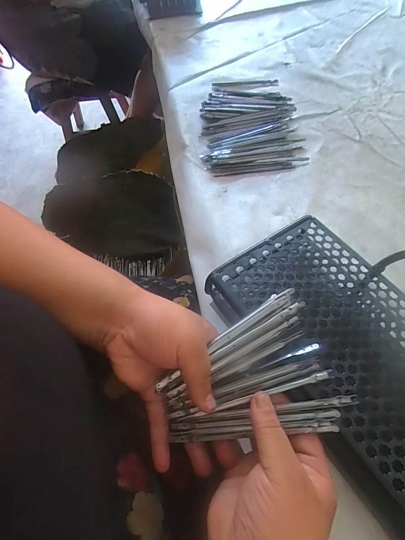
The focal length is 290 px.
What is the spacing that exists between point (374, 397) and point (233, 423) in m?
0.116

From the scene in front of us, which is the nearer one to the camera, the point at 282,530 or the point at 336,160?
the point at 282,530

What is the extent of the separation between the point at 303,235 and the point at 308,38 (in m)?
0.620

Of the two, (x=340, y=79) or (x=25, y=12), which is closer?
(x=340, y=79)

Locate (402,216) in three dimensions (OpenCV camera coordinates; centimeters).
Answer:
(28.6, -7.6, 42.0)

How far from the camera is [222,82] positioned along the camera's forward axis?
1.929 feet

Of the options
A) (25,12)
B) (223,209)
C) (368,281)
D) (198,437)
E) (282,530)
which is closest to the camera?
(282,530)

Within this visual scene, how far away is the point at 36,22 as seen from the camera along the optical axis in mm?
715

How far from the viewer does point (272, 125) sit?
510 millimetres

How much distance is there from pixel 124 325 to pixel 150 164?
0.788 m

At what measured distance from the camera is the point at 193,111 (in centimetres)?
55.0

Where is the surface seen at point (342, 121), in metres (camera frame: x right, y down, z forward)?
(0.256, -0.272, 0.537)

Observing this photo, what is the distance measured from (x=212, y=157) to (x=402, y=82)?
452 mm

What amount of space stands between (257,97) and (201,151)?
16.3 cm

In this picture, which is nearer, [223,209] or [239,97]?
[223,209]

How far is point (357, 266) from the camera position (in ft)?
0.996

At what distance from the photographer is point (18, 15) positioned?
704 mm

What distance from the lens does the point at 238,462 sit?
0.243 m

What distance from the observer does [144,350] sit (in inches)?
9.06

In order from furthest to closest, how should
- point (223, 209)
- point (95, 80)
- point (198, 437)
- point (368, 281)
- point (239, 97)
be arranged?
1. point (95, 80)
2. point (239, 97)
3. point (223, 209)
4. point (368, 281)
5. point (198, 437)

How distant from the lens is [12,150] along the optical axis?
123.0 cm

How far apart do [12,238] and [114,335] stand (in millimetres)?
127

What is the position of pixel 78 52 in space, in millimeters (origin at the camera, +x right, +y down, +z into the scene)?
(-338, -592, 800)
